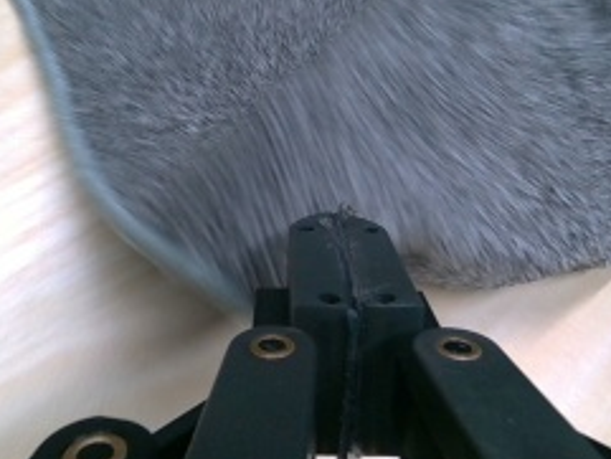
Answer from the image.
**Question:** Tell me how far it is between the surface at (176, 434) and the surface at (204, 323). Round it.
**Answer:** 0.09 m

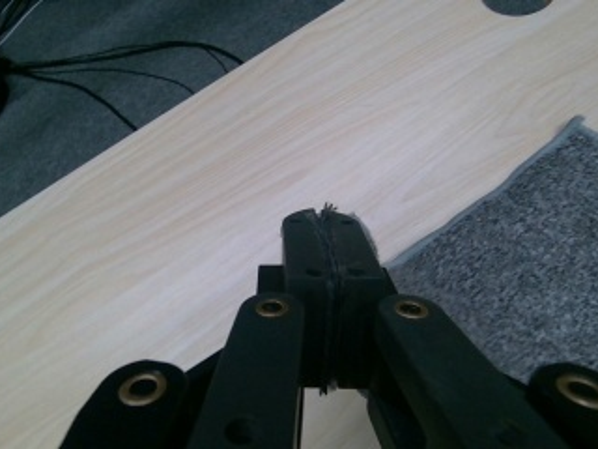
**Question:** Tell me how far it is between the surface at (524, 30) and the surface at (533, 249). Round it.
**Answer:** 0.16 m

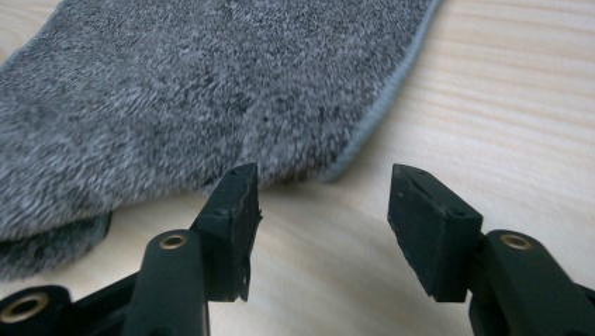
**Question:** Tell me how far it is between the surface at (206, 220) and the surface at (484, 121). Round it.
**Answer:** 0.12 m

